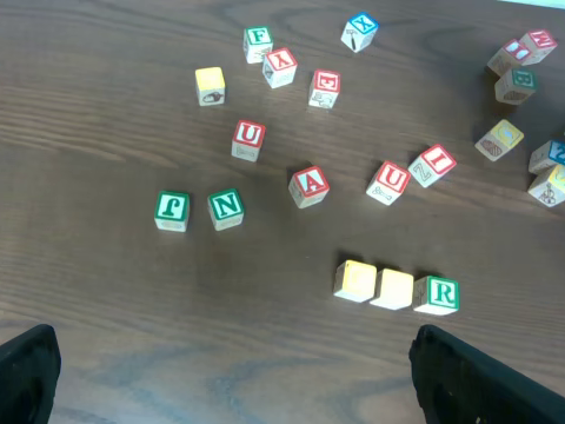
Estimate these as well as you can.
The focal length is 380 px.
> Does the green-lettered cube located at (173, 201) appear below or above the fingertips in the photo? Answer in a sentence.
In the photo, the green-lettered cube located at (173, 201) is above the fingertips.
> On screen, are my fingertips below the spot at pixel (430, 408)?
No.
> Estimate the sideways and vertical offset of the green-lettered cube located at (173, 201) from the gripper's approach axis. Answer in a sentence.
Go 57 mm to the left and 85 mm down.
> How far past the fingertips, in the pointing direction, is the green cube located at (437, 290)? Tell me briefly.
219 mm from the fingertips.
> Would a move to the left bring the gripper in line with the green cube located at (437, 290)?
No.
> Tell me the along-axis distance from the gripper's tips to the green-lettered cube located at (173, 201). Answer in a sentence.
I'd say 272 mm.
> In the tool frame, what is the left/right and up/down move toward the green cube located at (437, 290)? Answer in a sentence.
The alignment correction needed for the green cube located at (437, 290) in the gripper's frame is 193 mm to the right and 151 mm down.
